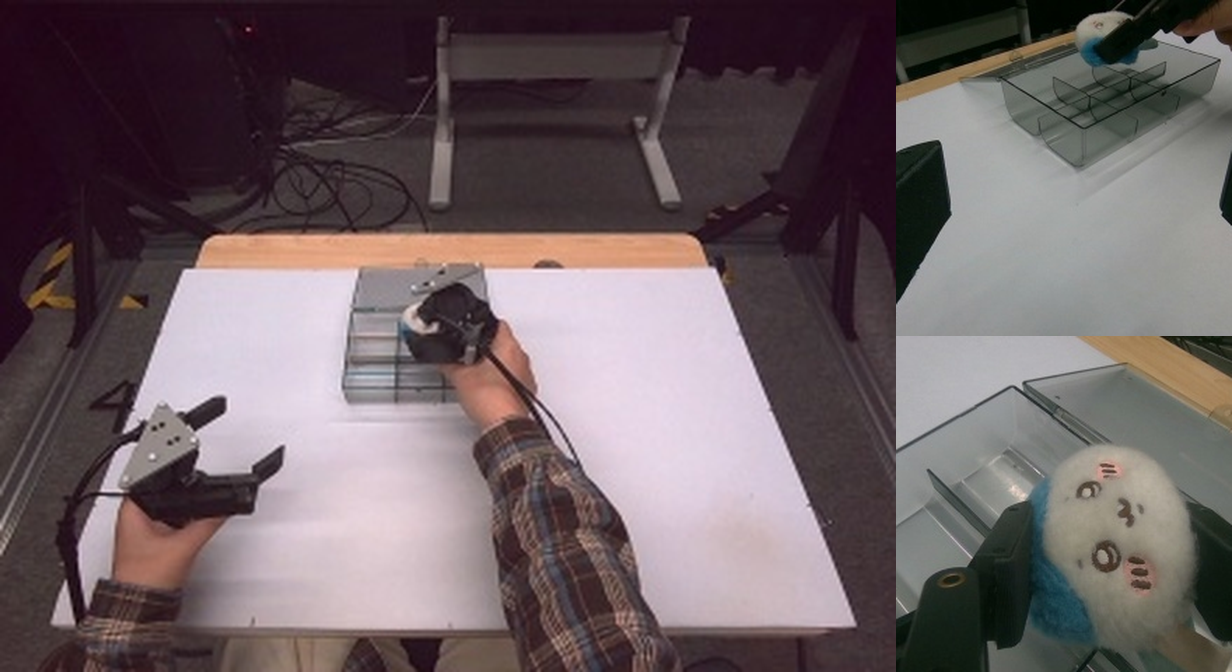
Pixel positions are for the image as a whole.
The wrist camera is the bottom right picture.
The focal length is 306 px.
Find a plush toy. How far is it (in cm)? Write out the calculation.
Position in the image: (1112, 552)
Edges: (1033, 548), (1193, 548)
Size in the image = 1193 - 1033 = 160 px
Real size ≈ 4.2 cm
Depth = focal length * real size / size in the image = 306 * 4.2 / 160 = 8.0 cm
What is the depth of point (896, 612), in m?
0.14
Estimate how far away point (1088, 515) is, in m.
0.08
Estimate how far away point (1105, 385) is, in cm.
24.5
